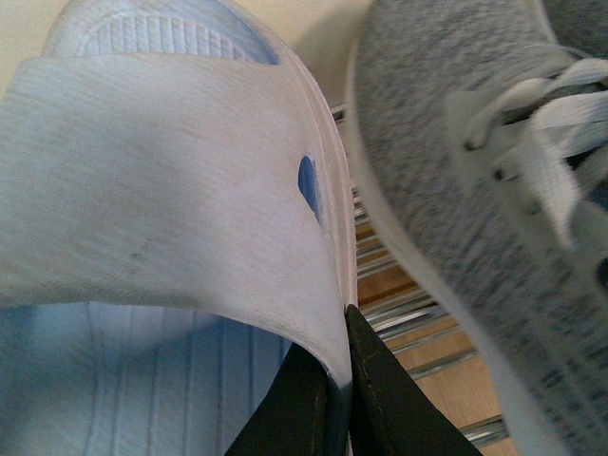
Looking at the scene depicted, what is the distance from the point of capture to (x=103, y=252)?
0.189 ft

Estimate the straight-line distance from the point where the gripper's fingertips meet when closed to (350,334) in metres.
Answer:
0.02

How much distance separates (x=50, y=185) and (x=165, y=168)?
1.9 centimetres

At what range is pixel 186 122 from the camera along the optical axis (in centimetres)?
7.0

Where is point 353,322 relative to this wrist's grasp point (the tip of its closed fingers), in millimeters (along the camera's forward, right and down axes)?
(-19, 3, -3)

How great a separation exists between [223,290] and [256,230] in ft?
0.04

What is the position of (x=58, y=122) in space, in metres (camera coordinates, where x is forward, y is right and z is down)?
(0.068, -0.045, -0.020)

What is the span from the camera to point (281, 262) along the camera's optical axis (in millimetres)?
68

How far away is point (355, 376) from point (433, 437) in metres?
0.02

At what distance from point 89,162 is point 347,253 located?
0.209 ft

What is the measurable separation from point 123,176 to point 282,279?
0.03 m

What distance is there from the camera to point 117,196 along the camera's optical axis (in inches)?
2.43

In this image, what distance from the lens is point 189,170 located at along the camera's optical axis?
0.214 feet

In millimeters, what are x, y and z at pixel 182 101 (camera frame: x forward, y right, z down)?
(72, -23, -25)

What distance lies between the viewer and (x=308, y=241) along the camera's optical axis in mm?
74

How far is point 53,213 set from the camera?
6.0 centimetres

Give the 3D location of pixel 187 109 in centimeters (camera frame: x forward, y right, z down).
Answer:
(7.1, -2.2, -2.3)

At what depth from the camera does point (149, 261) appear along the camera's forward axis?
0.190ft

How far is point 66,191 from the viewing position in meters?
0.06
